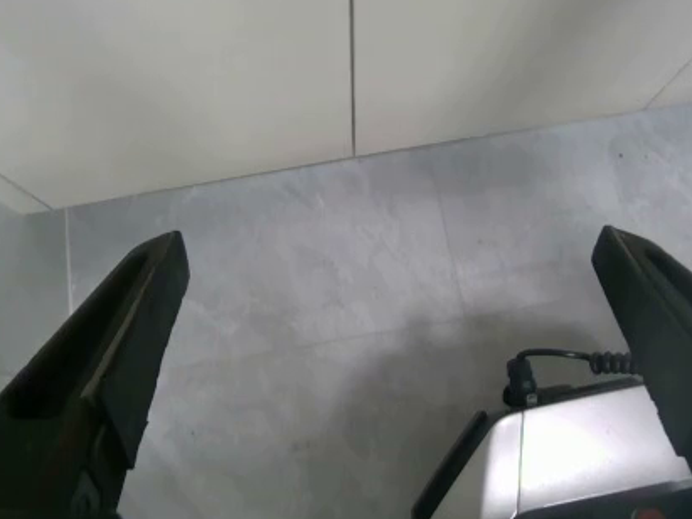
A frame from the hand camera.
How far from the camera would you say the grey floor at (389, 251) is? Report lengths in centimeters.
about 81.3 centimeters
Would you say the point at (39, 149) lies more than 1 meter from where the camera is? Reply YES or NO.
NO
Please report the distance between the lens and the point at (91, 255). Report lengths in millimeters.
about 817 millimeters
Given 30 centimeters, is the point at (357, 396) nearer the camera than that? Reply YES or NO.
NO
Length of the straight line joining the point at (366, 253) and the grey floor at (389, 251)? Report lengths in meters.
about 0.035 meters
